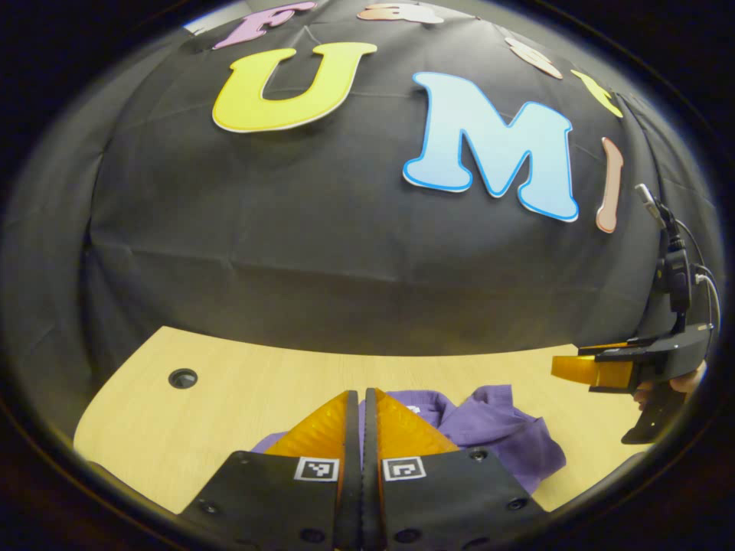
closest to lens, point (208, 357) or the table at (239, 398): The table at (239, 398).
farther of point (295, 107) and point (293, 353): Point (293, 353).
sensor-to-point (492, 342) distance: 56.3 cm.
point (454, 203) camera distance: 39.6 cm.
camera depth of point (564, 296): 49.8 cm.
